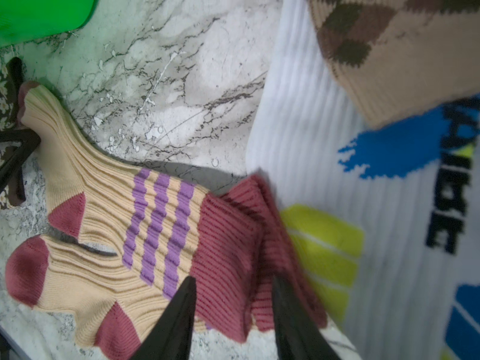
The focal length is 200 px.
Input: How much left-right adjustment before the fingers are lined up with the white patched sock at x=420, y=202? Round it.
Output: right: 7 cm
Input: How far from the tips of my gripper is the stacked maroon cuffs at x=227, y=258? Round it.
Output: 2 cm
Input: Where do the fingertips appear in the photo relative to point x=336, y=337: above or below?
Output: above
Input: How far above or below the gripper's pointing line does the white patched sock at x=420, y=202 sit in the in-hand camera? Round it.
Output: up: 4 cm
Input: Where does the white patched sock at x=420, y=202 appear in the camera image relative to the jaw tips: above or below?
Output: above
